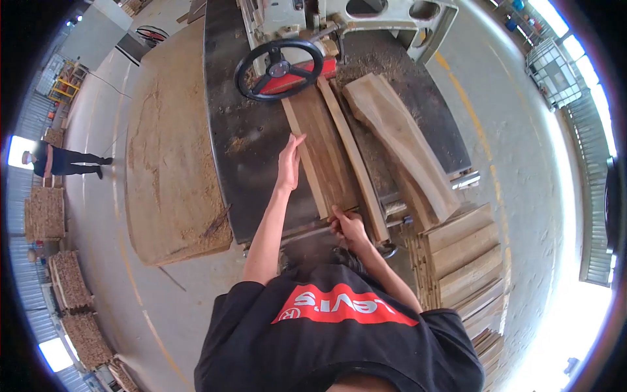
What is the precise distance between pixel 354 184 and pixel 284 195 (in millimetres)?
208

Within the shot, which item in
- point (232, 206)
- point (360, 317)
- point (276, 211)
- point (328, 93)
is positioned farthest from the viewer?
point (232, 206)

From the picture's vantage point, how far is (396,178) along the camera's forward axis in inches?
22.39

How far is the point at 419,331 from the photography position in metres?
0.21

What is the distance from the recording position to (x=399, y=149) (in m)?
0.54

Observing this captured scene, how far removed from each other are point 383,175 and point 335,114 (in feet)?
0.76

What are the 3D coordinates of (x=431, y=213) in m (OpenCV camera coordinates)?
(0.359, 0.026, 0.538)

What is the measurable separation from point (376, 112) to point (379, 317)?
54.0 cm

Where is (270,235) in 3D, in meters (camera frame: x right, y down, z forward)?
(-0.099, 0.069, 0.450)

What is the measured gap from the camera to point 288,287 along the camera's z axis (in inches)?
14.16

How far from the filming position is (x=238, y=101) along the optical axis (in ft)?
1.99

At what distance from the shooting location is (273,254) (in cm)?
43.7

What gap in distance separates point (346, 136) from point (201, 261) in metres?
1.42

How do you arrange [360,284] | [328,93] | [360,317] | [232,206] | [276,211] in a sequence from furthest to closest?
[232,206] → [328,93] → [276,211] → [360,284] → [360,317]

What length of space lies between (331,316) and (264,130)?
0.56 meters

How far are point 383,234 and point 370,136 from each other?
0.979 feet

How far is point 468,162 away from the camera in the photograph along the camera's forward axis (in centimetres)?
56.9

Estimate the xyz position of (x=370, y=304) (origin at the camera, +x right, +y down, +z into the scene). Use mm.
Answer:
(92, 161, 290)

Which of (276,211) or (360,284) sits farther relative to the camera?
(276,211)

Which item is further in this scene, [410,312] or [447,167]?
[447,167]

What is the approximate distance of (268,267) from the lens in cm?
41.0

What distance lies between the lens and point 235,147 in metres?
0.61
